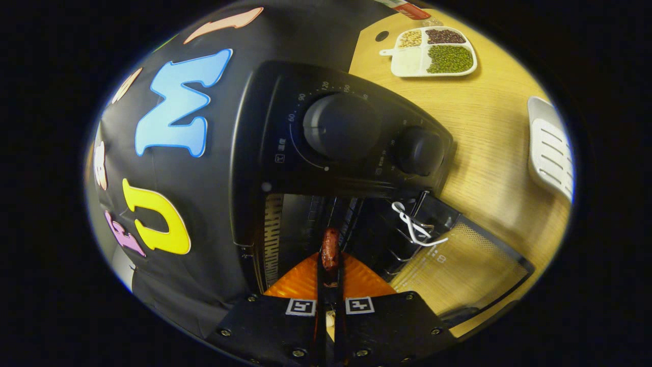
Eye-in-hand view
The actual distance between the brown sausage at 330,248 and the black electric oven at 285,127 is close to 10.0 centimeters.
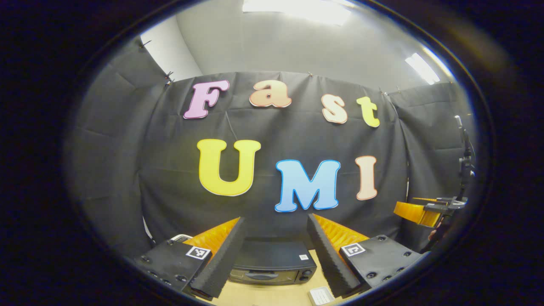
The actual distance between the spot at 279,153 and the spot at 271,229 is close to 48.7 centimeters.
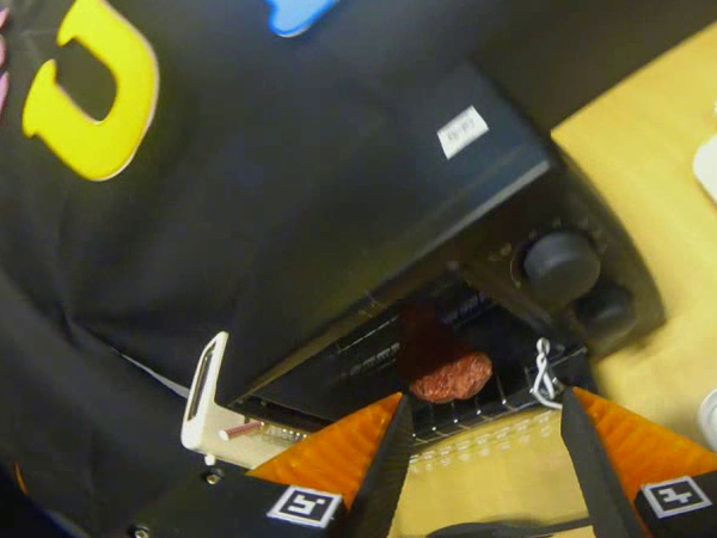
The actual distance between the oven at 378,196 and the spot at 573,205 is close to 13.4 centimeters.
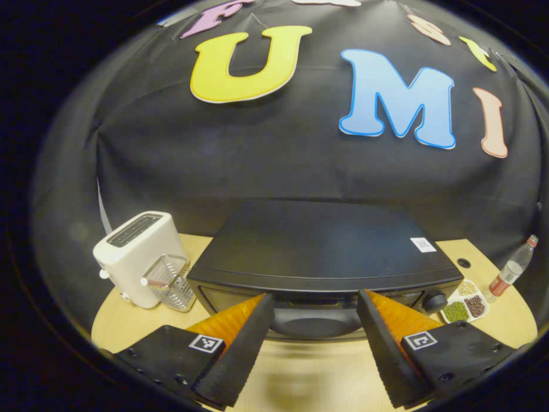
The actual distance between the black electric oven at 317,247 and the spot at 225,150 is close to 36.0 centimeters.
